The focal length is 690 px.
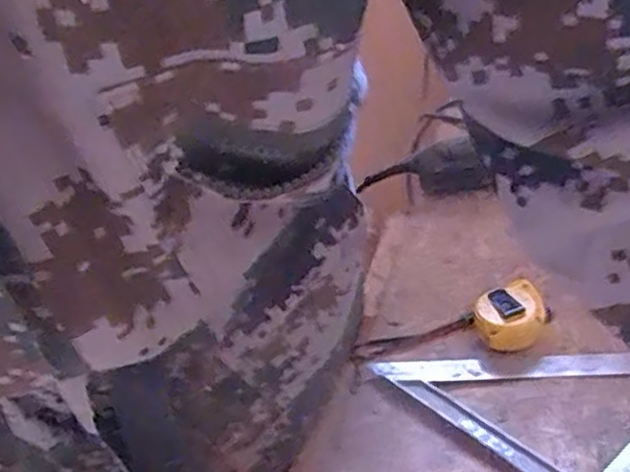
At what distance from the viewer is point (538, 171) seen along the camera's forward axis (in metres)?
0.269

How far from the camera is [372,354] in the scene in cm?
60.4

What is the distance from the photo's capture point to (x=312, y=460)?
1.750 feet

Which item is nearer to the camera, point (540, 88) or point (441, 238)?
point (540, 88)

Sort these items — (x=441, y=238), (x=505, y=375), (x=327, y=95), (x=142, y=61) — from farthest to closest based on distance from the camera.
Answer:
1. (x=441, y=238)
2. (x=505, y=375)
3. (x=327, y=95)
4. (x=142, y=61)

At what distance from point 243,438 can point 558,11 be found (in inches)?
14.49

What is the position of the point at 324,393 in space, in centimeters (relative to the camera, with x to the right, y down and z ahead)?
(0.7, 12.2, 52.5)

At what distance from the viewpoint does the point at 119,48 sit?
16.8 cm

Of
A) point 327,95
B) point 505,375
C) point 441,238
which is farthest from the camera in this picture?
point 441,238

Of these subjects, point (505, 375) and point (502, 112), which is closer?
point (502, 112)

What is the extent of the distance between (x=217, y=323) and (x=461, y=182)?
1.463ft

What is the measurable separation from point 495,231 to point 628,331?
45.0 cm

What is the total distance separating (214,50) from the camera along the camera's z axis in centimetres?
17.6

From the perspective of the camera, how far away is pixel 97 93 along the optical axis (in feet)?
0.580

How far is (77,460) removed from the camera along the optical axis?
421 mm

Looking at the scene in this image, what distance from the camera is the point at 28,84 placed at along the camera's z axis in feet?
0.579

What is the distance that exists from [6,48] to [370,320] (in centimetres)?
50.4

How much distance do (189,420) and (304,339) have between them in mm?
97

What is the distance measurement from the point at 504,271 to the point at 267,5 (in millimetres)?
532

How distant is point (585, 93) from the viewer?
0.811 ft

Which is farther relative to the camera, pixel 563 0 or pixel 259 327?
pixel 259 327

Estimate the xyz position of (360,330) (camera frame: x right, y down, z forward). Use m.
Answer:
(0.042, 0.087, 0.629)

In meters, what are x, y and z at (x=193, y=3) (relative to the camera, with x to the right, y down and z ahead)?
(-0.028, -0.054, 0.163)
